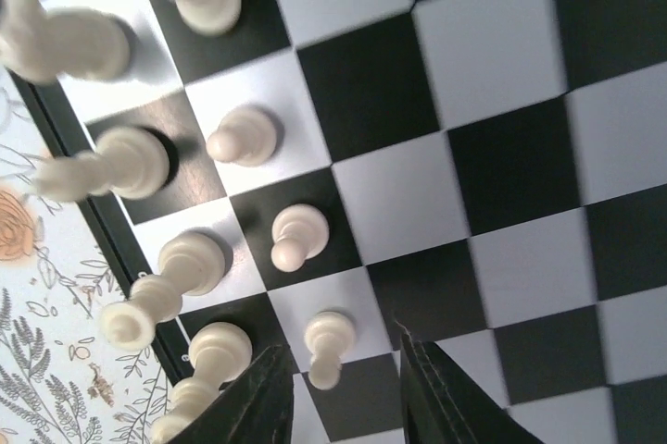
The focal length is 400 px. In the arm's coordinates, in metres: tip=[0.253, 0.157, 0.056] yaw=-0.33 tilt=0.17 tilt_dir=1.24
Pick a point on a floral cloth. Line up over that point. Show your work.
Floral cloth: pixel (48, 388)
Spot straight below the gripper: (355, 309)
Offset right in the image ≈ -0.127 m
Offset up in the image ≈ -0.048 m
Image right, in the arm's axes = (cos(yaw), sin(yaw)) = (cos(-0.33), sin(-0.33)) = (0.946, -0.324)
Image up, in the arm's axes = (-sin(yaw), cos(yaw)) = (0.324, 0.946)
Move = offset right · image right + offset up · image up = -0.127 · (0.946, -0.324) + (-0.048) · (0.324, 0.946) = (-0.136, -0.004) m
New position = tip + move = (0.253, 0.157) + (-0.136, -0.004) = (0.117, 0.153) m
Length of the move = √((-0.136)² + (-0.004)²) = 0.136 m
Lined up to begin with (within 0.02 m)? 0.136 ≥ 0.02, so no
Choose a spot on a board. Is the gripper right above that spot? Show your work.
Board: pixel (507, 152)
Spot straight below the gripper: (355, 309)
Offset right in the image ≈ 0.042 m
Offset up in the image ≈ 0.047 m
Image right, in the arm's axes = (cos(yaw), sin(yaw)) = (cos(-0.33), sin(-0.33)) = (0.946, -0.324)
Image up, in the arm's axes = (-sin(yaw), cos(yaw)) = (0.324, 0.946)
Move = offset right · image right + offset up · image up = 0.042 · (0.946, -0.324) + 0.047 · (0.324, 0.946) = (0.055, 0.031) m
New position = tip + move = (0.253, 0.157) + (0.055, 0.031) = (0.308, 0.188) m
Length of the move = √(0.055² + 0.031²) = 0.063 m
Lined up (within 0.02 m)? 0.063 ≥ 0.02, so no
